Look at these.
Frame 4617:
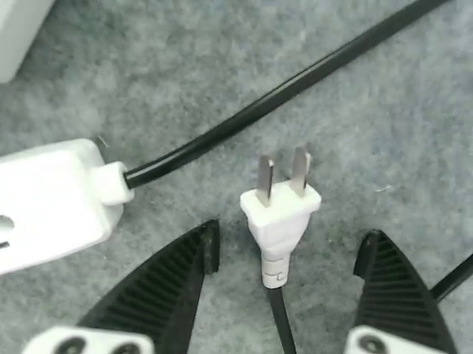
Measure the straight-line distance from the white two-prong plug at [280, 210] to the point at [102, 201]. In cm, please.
5.2 cm
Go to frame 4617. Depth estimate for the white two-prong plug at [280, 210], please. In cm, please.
The camera is 10.5 cm from the white two-prong plug at [280, 210].
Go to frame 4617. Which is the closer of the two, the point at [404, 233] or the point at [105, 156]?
Pretty sure it's the point at [105, 156].
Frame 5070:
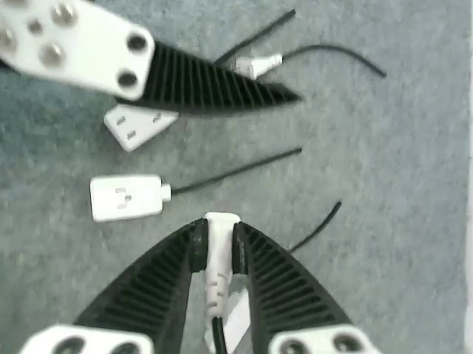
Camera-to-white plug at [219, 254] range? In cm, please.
Around 12.6 cm.
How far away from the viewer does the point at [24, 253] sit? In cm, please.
Close to 23.9 cm.
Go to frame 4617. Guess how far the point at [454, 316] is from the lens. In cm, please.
The camera is 14.4 cm from the point at [454, 316].
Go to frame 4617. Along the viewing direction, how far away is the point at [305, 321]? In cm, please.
The depth is 13.5 cm.
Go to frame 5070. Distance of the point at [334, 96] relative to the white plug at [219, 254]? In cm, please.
My estimate is 23.5 cm.
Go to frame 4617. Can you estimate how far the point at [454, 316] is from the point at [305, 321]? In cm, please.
~6.7 cm
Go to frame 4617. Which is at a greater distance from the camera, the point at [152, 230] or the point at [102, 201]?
Farther: the point at [152, 230]
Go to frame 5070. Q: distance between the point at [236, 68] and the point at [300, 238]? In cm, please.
That's roughly 16.3 cm.
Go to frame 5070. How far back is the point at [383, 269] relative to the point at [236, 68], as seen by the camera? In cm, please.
by 8.3 cm
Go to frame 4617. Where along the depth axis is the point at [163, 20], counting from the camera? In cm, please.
9.3 cm, roughly.
